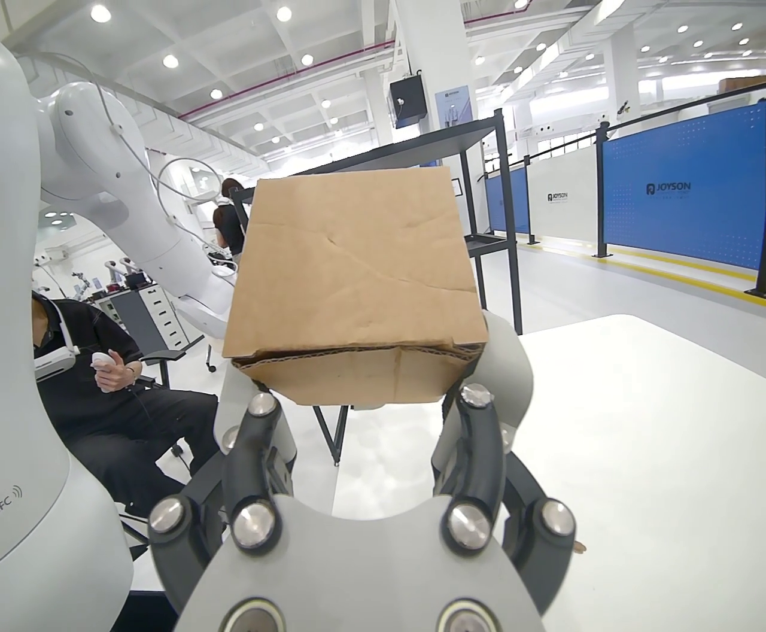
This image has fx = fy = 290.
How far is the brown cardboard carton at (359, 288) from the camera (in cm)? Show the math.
Real size ≈ 7.6 cm
Endpoints: (234, 295), (474, 282)
Size in the image = √((474 − 234)² + (295 − 282)²) = 240 px
Depth = focal length × real size ÷ size in the image = 290 × 7.6 ÷ 240 = 9.2 cm
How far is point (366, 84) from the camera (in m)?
5.500
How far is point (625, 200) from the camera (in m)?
2.248
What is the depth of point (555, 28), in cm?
414.7
